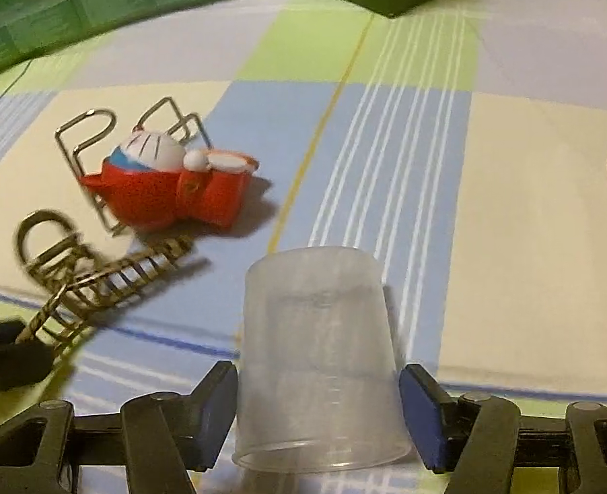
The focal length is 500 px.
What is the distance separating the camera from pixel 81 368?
7.69 inches

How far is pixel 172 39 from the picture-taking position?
355mm

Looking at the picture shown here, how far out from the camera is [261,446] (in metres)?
0.120

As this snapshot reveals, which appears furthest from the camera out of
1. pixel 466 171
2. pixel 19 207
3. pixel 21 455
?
pixel 19 207

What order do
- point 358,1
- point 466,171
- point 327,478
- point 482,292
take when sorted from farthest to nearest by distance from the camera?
point 358,1 → point 466,171 → point 482,292 → point 327,478

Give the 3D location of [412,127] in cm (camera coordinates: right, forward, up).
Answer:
(5.7, 25.5, 6.3)

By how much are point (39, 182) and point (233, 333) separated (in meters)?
0.172

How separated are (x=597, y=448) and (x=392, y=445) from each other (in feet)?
0.201

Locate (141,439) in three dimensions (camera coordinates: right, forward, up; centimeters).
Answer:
(-2.8, 7.9, -3.3)

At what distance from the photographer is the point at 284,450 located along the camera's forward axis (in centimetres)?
11.8

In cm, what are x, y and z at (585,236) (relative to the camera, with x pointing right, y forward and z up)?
(12.4, 19.8, 0.5)

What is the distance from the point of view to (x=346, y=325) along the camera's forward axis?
0.454 ft

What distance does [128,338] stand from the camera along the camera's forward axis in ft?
0.661

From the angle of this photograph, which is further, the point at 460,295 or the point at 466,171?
the point at 466,171

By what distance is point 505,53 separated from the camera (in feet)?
0.948

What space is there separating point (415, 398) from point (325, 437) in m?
0.024

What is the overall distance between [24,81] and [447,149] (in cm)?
34.4

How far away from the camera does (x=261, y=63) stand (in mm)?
314

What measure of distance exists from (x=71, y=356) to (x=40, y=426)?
13.0 centimetres

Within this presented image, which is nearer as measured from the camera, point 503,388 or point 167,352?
point 503,388

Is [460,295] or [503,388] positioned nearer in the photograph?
[503,388]

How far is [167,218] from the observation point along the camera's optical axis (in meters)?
0.215

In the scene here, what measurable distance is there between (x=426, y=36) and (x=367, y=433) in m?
0.274
